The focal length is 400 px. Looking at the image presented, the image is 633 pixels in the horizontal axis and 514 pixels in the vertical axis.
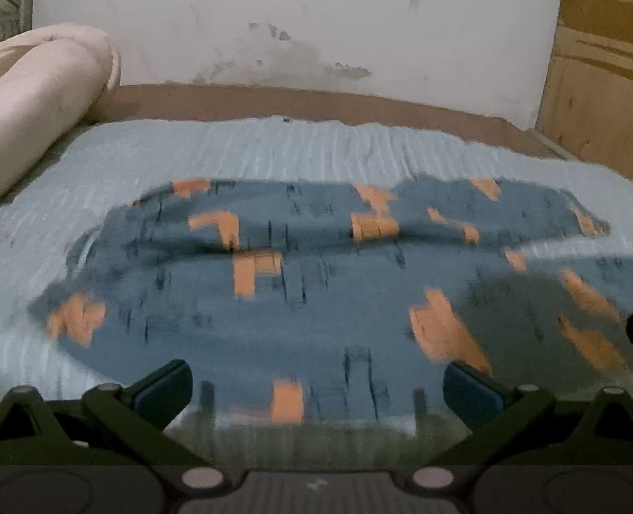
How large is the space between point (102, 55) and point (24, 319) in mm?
786

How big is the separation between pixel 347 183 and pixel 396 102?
1026 millimetres

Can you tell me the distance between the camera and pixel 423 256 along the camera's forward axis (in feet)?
1.134

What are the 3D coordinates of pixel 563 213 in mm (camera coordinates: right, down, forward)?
(360, -66, 493)

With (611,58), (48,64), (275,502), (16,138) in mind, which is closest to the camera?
(275,502)

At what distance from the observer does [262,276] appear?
292 mm

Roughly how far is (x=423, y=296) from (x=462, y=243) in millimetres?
116

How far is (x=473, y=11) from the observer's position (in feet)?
4.055

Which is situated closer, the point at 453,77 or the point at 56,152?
the point at 56,152

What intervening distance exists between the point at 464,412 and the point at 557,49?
1.701 metres

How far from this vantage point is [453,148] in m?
0.643

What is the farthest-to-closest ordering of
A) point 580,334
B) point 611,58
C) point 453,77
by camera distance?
point 453,77
point 611,58
point 580,334

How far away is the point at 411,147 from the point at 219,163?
12.46 inches

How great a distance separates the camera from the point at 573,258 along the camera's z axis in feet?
1.244

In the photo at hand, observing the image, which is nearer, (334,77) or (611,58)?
(611,58)

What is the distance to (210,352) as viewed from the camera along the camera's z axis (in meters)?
0.215

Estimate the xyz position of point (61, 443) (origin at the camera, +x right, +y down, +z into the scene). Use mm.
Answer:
(-51, 37, 60)

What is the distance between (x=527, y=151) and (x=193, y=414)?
1.134m

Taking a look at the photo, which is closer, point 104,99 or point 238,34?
point 104,99

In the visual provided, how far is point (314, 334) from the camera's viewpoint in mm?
240

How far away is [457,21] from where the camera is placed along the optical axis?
1.268 m

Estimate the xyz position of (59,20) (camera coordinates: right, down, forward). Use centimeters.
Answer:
(-112.7, -104.7, 121.9)

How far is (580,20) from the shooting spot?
1.035m
